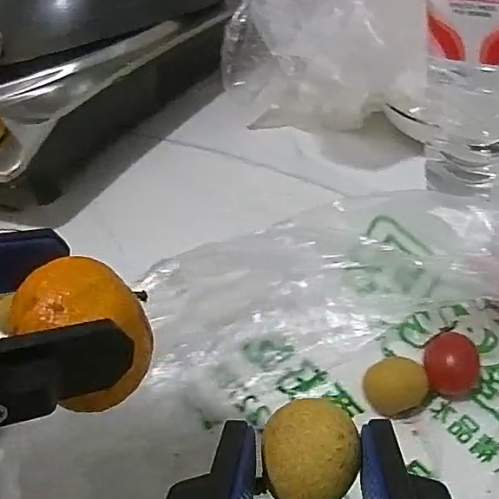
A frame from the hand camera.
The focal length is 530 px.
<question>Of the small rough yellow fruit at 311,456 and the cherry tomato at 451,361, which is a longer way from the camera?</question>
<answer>the cherry tomato</answer>
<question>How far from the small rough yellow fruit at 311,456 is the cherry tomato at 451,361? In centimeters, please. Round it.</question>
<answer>about 13 centimetres</answer>
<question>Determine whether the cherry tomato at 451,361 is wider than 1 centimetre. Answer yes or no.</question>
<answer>yes</answer>
